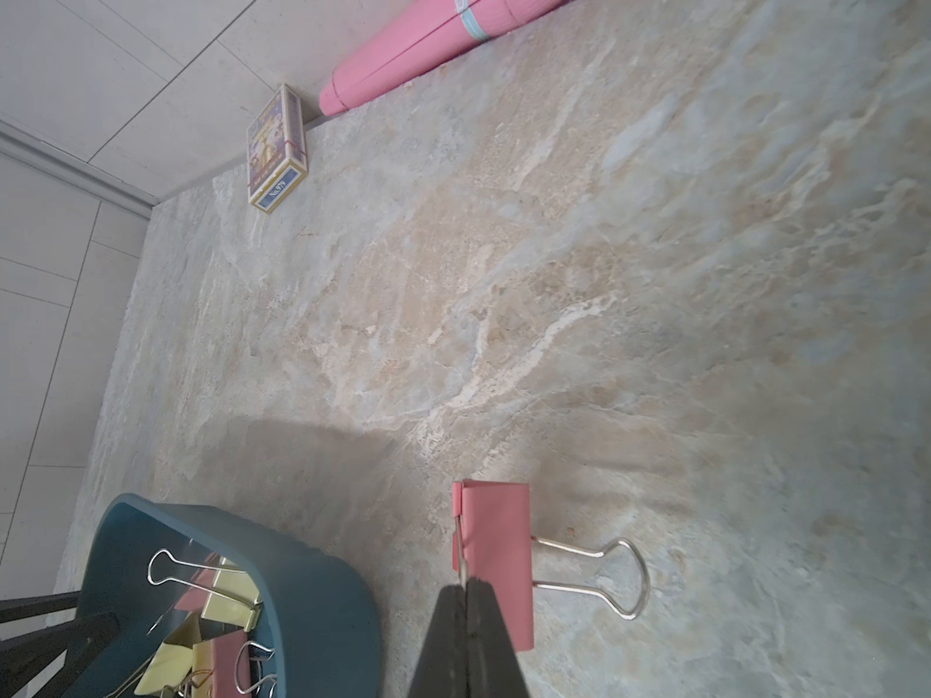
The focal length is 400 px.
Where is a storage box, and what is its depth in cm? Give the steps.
Pixel: (278, 148)
Endpoints: (274, 96), (278, 203)
Apparent span = sqrt((278 - 274)**2 + (203 - 96)**2) = 107 px
Physical span ~ 9.5 cm
Distance from the camera = focal length * physical span / apparent span = 400 * 9.5 / 107 = 35.5 cm
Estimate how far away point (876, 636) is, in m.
0.111
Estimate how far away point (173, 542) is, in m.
0.311
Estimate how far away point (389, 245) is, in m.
0.261
